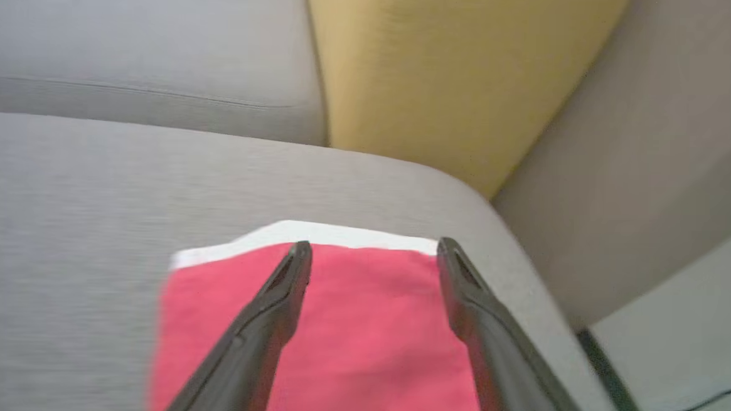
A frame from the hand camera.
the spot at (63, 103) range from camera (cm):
36.9
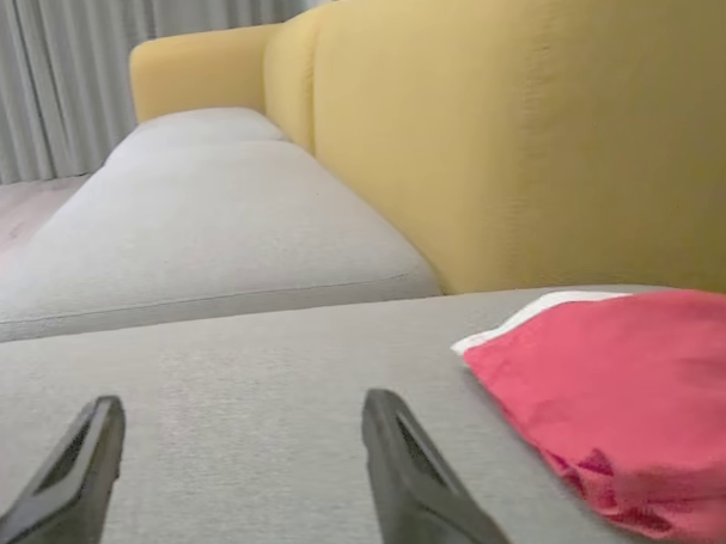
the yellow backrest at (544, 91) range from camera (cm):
60.7
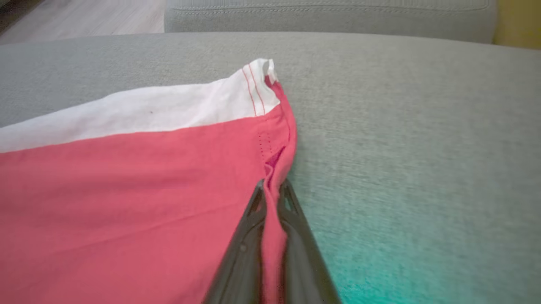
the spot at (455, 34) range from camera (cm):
28.7
